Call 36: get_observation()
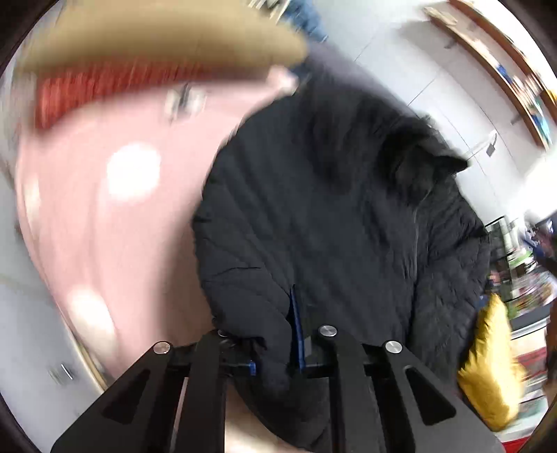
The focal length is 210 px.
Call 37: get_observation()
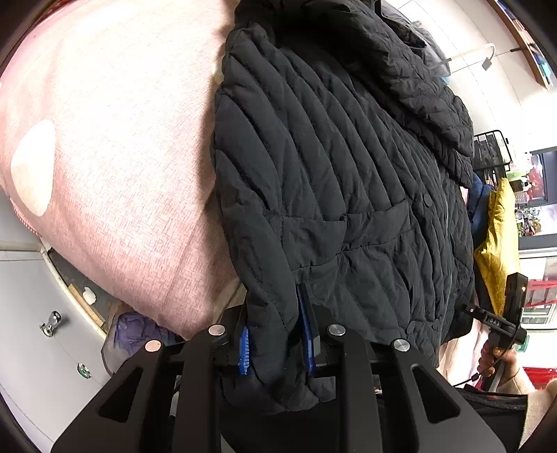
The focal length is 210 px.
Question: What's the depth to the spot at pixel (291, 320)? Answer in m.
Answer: 0.089m

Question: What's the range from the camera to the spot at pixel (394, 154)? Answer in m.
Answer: 0.171m

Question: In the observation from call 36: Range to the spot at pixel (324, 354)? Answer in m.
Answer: 0.068m

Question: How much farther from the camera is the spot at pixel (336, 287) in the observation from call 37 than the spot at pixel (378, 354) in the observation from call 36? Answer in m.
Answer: 0.069m

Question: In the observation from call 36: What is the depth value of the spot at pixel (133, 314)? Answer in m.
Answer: 0.133m

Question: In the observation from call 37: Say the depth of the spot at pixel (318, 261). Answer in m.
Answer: 0.124m

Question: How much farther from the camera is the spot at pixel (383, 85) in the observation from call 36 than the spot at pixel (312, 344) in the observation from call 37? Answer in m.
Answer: 1.006m

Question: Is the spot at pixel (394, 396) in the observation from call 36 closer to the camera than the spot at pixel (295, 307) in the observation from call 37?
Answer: yes

